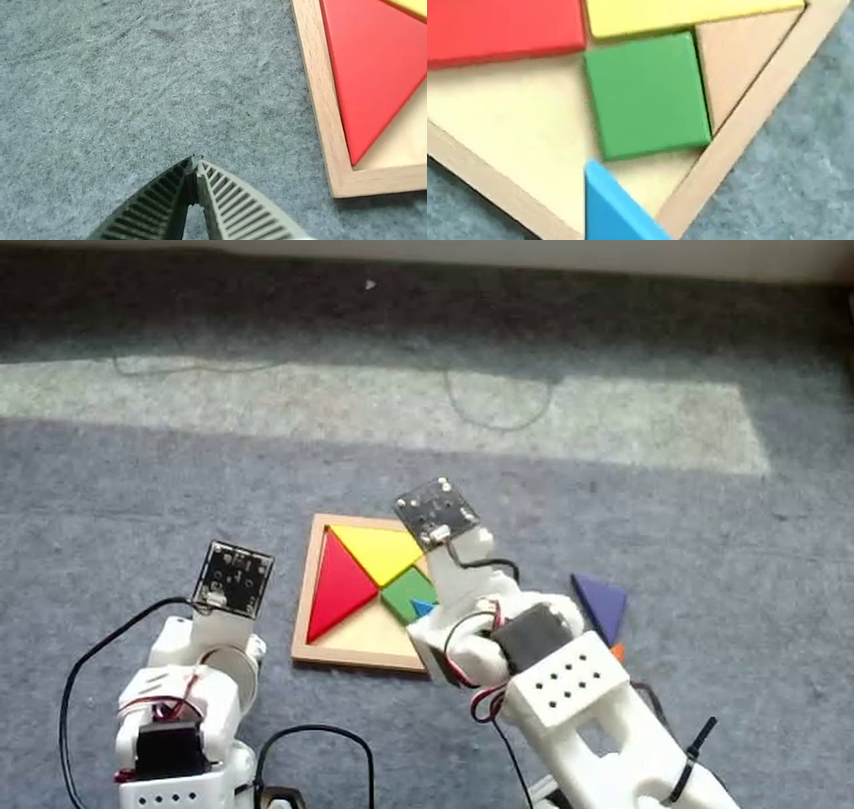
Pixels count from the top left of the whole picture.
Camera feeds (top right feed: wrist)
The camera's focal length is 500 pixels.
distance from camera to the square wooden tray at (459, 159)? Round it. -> 6 in
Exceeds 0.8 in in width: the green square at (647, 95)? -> yes
